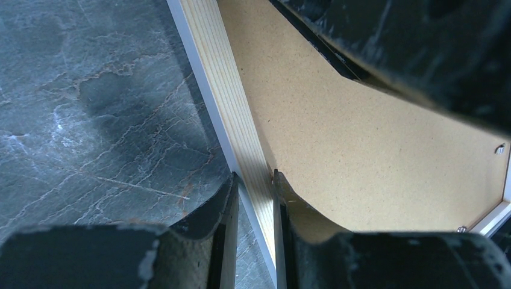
[request] What is the fingertip distance to the brown backing board near (395, 168)?
[reply] 136 mm
